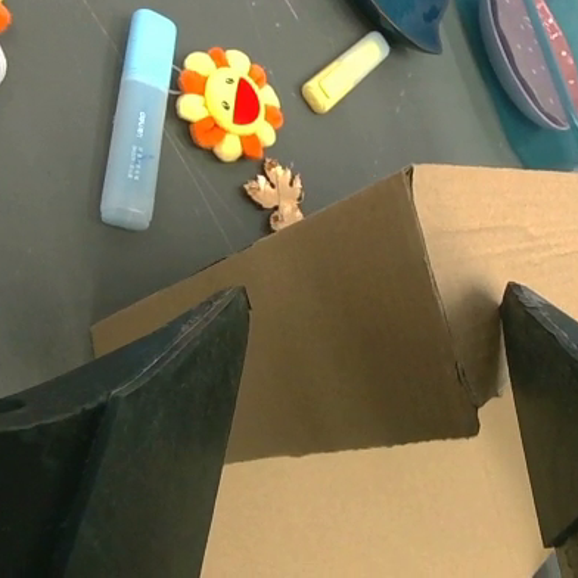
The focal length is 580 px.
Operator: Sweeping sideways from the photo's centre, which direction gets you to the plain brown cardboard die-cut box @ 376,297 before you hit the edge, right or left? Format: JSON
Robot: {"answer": "right"}
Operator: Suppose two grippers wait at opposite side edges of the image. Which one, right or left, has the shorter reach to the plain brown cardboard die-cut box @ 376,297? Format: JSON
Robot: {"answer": "right"}
